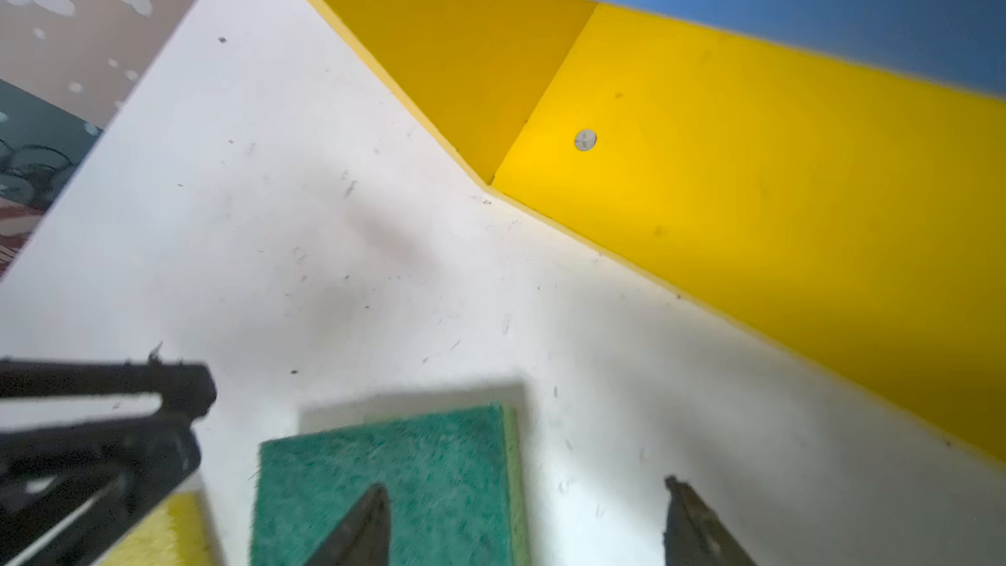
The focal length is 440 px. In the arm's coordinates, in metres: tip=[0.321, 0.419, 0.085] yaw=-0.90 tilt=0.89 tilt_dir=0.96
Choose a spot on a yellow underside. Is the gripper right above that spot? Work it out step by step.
Yellow underside: at (913, 224)
Going straight down, the gripper lands at: (595, 481)
Offset right in the picture ≈ 0.108 m
Offset up in the picture ≈ 0.073 m
Picture right, in the arm's axes = (cos(yaw), sin(yaw)) = (cos(-0.90), sin(-0.90)) = (0.622, -0.783)
Picture up, in the arm's axes = (-sin(yaw), cos(yaw)) = (0.783, 0.622)
Move = offset right × picture right + offset up × picture up = 0.108 × (0.622, -0.783) + 0.073 × (0.783, 0.622) = (0.124, -0.039) m
Goal = tip + move = (0.321, 0.419) + (0.124, -0.039) = (0.445, 0.380) m
Length of the move = √(0.124² + (-0.039)²) = 0.130 m
Lined up (within 0.02 m)? 0.130 ≥ 0.02, so no
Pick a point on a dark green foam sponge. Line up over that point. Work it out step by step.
Dark green foam sponge: at (443, 459)
Going straight down, the gripper lands at: (595, 481)
Offset right in the picture ≈ -0.053 m
Offset up in the picture ≈ 0.006 m
Picture right, in the arm's axes = (cos(yaw), sin(yaw)) = (cos(-0.90), sin(-0.90)) = (0.622, -0.783)
Picture up, in the arm's axes = (-sin(yaw), cos(yaw)) = (0.783, 0.622)
Move = offset right × picture right + offset up × picture up = -0.053 × (0.622, -0.783) + 0.006 × (0.783, 0.622) = (-0.028, 0.045) m
Goal = tip + move = (0.321, 0.419) + (-0.028, 0.045) = (0.293, 0.464) m
Length of the move = √((-0.028)² + 0.045²) = 0.053 m
Lined up already (within 0.02 m)? 0.053 ≥ 0.02, so no
